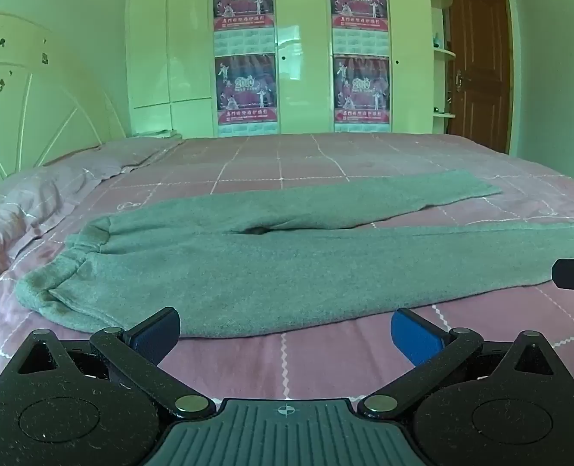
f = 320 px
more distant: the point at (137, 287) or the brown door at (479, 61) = brown door at (479, 61)
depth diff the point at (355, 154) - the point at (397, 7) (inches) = -28.1
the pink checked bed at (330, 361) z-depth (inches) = 9.4
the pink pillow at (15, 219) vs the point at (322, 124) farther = point at (322, 124)
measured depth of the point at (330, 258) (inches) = 15.3
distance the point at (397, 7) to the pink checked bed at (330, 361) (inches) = 88.7
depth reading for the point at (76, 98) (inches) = 46.4
